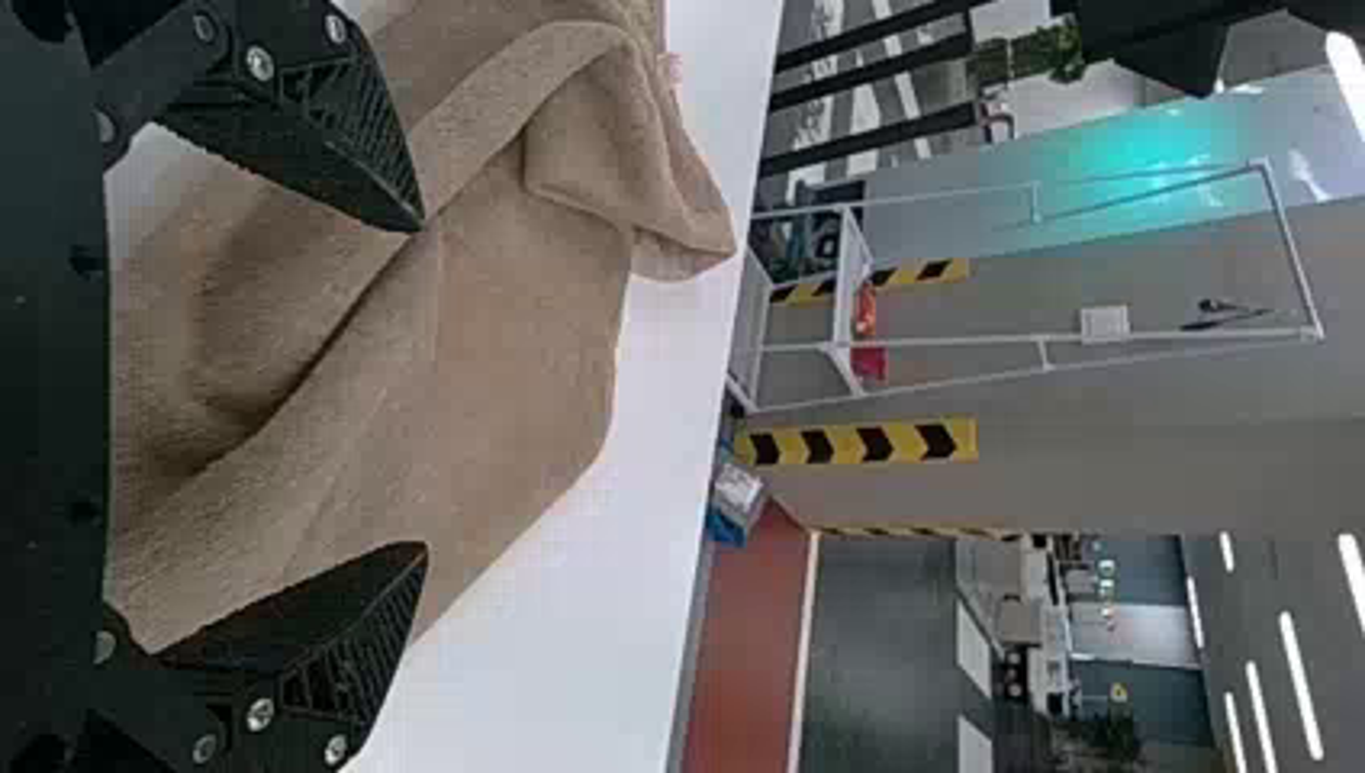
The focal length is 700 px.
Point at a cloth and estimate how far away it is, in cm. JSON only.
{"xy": [368, 372], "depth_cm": 26.7}
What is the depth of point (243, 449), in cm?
22.4
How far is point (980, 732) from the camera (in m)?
6.245
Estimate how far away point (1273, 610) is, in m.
7.033
